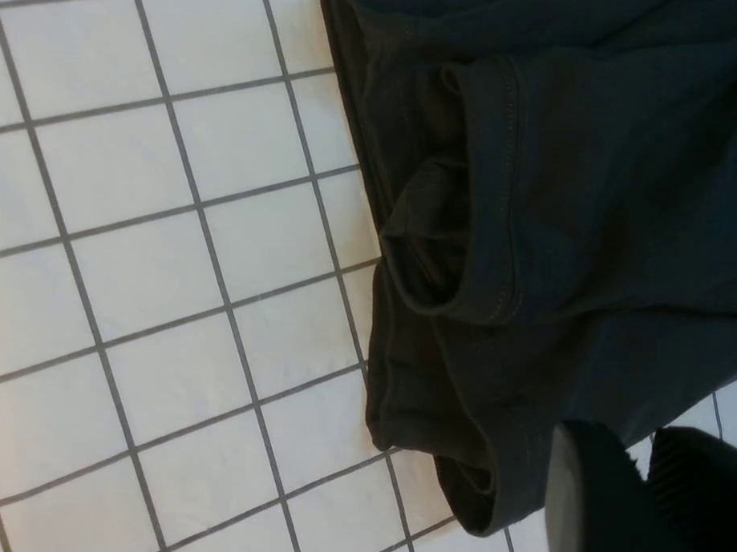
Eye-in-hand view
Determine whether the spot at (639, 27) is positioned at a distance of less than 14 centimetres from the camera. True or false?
false
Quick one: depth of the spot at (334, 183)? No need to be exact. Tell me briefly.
29 centimetres or so.
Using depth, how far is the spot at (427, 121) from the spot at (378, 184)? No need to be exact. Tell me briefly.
~3 centimetres
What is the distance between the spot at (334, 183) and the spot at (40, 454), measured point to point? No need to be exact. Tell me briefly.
About 14 centimetres apart.
